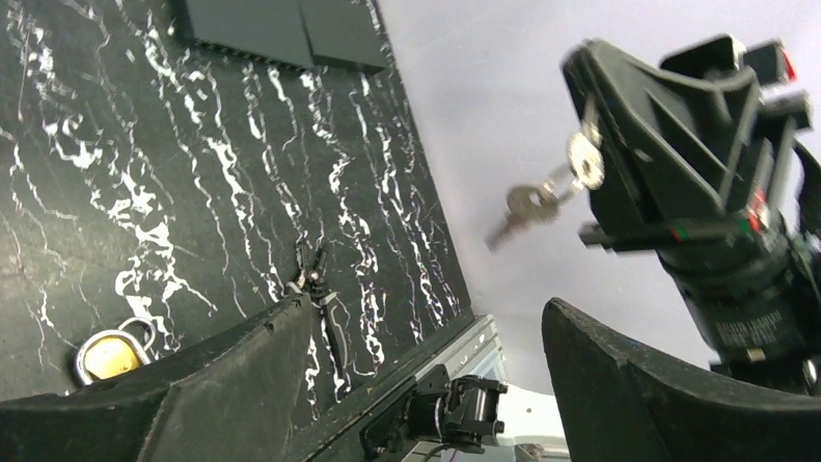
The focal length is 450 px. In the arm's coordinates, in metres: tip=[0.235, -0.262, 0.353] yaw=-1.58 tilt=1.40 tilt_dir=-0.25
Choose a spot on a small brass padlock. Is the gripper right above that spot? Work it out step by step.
Small brass padlock: at (111, 354)
Spot straight below the gripper: (65, 377)
Gap right in the image ≈ 0.022 m
Gap up in the image ≈ 0.018 m
Image right, in the arm's axes = (cos(yaw), sin(yaw)) = (cos(-1.58), sin(-1.58)) = (-0.009, -1.000)
Image up, in the arm's axes = (-sin(yaw), cos(yaw)) = (1.000, -0.009)
Move = gap right · image right + gap up · image up = 0.022 · (-0.009, -1.000) + 0.018 · (1.000, -0.009) = (0.018, -0.022) m
New position = tip + move = (0.235, -0.262) + (0.018, -0.022) = (0.253, -0.284) m
Distance to move = √(0.018² + (-0.022)²) = 0.028 m
Lined up (within 0.02 m)? 0.028 ≥ 0.02, so no
